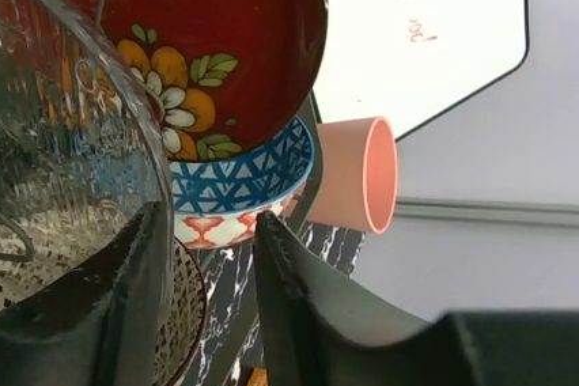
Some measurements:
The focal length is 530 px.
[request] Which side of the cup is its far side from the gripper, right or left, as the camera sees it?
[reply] right
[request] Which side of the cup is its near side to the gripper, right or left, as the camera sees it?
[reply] left
